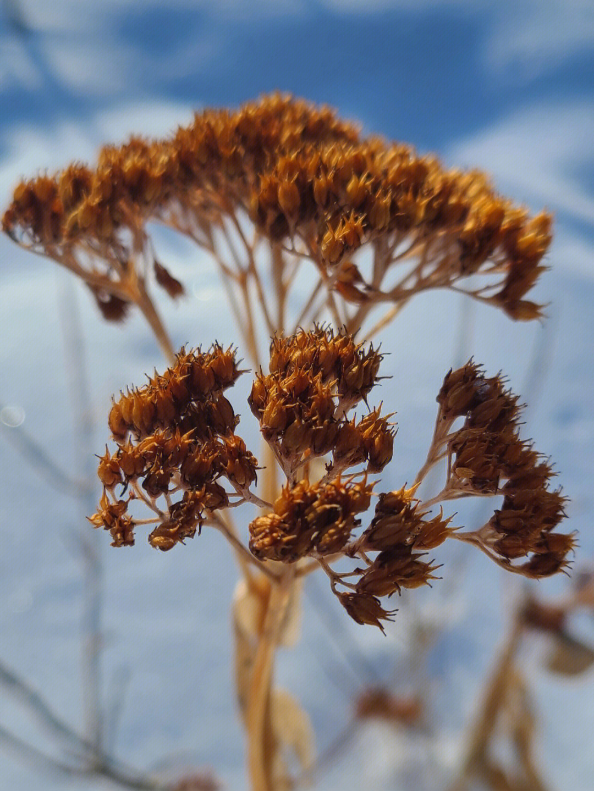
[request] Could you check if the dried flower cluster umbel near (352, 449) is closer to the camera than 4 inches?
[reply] no
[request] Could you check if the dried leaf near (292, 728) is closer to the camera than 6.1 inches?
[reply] no
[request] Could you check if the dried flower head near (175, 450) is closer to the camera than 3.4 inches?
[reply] no
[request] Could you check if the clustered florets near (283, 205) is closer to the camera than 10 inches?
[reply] yes
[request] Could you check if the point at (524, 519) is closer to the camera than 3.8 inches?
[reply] no
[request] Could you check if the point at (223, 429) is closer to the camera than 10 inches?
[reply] yes
